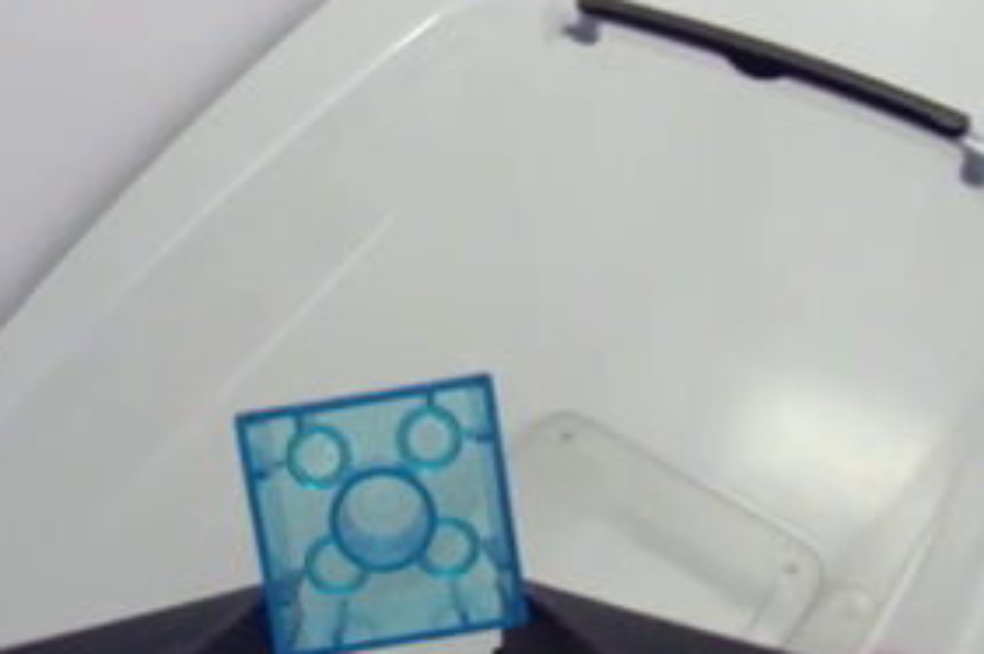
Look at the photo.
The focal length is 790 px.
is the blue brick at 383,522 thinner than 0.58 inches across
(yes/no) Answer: no
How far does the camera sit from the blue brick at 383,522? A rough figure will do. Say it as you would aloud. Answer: four inches
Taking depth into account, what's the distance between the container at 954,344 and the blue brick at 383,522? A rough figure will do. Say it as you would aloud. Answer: thirteen inches
